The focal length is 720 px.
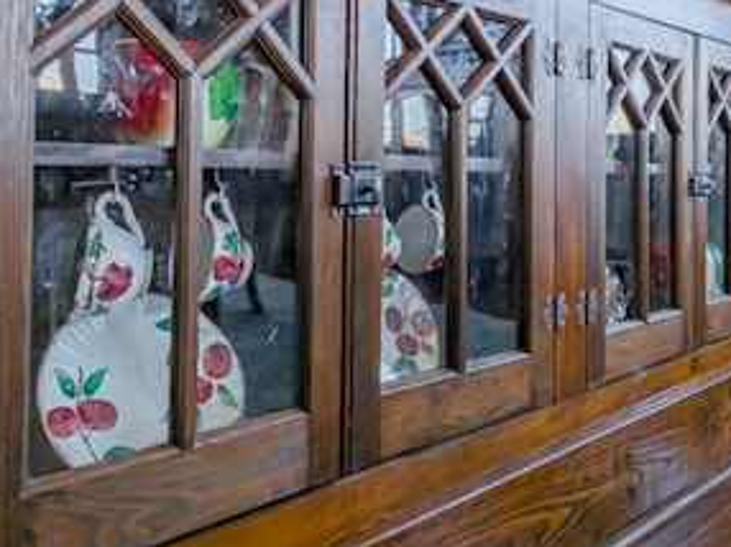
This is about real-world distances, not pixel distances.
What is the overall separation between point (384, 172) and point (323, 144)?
12 centimetres

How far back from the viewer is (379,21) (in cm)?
87

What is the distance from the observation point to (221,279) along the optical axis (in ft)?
2.74

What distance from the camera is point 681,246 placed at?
1.45m

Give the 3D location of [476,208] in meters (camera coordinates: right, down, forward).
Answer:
(0.18, -0.10, 1.09)

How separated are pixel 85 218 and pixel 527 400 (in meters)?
0.70

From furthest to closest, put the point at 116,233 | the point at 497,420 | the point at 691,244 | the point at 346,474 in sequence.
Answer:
1. the point at 691,244
2. the point at 497,420
3. the point at 346,474
4. the point at 116,233

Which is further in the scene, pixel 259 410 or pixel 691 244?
pixel 691 244

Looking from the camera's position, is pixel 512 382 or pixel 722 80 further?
pixel 722 80

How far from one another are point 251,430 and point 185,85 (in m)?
0.38

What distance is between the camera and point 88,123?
731 mm

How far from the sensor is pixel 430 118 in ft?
3.26

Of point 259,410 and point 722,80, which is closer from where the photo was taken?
point 259,410

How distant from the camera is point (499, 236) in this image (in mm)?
1116

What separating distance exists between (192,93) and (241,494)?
428 millimetres

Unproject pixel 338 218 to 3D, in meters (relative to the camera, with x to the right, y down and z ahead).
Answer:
(-0.03, -0.07, 0.87)

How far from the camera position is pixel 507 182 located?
1112 millimetres

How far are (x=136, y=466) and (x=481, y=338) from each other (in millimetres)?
532

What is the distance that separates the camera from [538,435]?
1150 millimetres

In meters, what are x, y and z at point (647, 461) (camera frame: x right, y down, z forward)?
(0.54, 0.35, 1.36)

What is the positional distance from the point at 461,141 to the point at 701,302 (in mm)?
812

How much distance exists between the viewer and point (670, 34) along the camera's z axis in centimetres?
137

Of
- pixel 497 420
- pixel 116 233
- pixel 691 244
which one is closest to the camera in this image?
pixel 116 233
